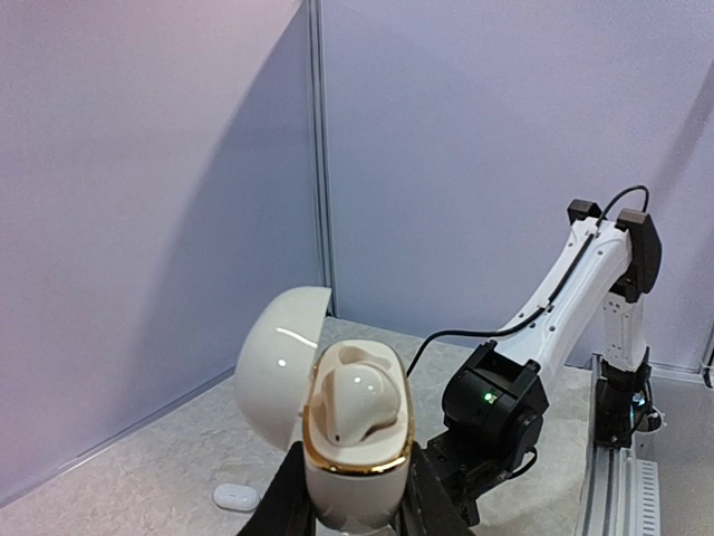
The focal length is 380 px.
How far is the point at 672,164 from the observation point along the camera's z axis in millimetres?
556

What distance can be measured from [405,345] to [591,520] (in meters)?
0.578

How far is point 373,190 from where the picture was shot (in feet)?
3.129

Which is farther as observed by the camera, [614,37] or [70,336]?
[614,37]

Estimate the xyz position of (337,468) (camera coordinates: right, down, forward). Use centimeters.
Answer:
(-0.3, 3.6, 6.0)

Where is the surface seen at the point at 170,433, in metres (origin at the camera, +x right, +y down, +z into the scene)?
(-0.330, 0.307, 0.580)

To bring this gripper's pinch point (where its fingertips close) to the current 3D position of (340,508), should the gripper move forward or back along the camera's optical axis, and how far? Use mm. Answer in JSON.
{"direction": "back", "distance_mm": 28}

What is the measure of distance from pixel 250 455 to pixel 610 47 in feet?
3.312

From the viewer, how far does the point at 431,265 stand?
917mm

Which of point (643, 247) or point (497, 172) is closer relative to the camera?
point (643, 247)

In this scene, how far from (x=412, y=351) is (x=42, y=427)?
0.773m

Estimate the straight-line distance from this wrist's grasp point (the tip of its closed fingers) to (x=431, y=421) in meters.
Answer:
0.582

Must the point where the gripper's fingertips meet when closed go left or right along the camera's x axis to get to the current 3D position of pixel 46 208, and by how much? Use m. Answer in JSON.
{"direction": "left", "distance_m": 0.476}

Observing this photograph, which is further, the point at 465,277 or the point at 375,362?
the point at 465,277

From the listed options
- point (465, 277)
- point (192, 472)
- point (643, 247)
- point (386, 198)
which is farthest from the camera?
point (386, 198)

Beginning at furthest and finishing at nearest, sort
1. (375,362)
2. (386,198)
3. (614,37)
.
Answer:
(386,198) > (614,37) > (375,362)

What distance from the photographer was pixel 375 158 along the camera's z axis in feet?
3.033

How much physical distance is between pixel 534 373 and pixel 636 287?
20.1 centimetres

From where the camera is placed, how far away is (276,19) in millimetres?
790

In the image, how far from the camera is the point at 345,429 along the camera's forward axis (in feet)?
0.208

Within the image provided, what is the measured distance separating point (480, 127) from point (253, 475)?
795 millimetres

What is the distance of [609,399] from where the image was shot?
53.0 centimetres

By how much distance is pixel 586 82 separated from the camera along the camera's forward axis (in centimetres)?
61.2

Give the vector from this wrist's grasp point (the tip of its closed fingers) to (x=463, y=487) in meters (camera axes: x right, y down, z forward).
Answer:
(0.091, 0.135, 0.178)

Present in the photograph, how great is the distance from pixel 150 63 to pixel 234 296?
519 mm

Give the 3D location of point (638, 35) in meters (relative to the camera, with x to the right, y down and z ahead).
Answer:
(0.569, -0.455, 0.515)

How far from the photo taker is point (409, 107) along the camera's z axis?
2.753ft
